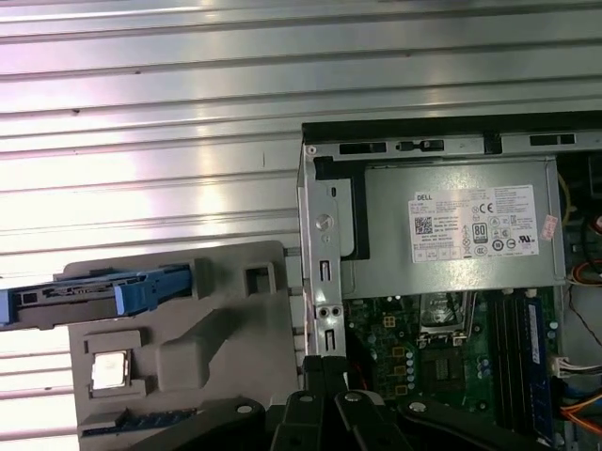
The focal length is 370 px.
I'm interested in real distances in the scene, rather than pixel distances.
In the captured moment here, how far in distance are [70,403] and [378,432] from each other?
39.3 cm

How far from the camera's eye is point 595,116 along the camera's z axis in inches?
8.47

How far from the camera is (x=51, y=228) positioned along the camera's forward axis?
1.233 feet

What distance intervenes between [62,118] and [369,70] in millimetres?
322

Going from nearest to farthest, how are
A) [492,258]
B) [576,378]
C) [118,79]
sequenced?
[492,258]
[576,378]
[118,79]

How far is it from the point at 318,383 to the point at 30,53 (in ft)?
1.471

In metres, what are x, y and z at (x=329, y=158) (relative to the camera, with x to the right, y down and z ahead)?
(0.017, -0.041, 0.212)

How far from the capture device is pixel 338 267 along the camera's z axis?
0.679ft

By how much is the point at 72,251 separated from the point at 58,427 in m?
0.176

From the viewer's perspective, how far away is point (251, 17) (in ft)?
1.276

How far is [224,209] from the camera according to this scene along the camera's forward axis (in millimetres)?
379

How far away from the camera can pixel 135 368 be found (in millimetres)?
362

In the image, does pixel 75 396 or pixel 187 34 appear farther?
pixel 187 34

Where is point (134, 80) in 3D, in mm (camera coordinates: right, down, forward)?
(-170, -155, 384)

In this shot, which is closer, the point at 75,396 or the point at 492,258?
the point at 492,258

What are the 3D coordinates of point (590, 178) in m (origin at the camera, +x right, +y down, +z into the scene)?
(0.180, -0.032, 0.227)

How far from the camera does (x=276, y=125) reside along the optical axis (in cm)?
38.4

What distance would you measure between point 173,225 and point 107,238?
68 mm

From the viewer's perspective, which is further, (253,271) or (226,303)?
(226,303)

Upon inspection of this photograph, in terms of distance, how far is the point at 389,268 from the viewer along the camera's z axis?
8.68 inches

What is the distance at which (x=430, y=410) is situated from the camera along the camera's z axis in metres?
0.106

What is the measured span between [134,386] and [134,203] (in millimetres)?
179

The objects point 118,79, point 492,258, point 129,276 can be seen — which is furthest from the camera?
point 118,79
